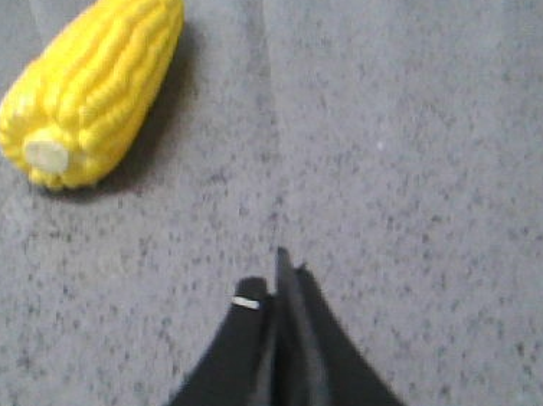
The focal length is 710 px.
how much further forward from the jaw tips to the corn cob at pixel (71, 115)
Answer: 14.7 cm
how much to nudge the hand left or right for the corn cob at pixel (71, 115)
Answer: left: 7.5 cm
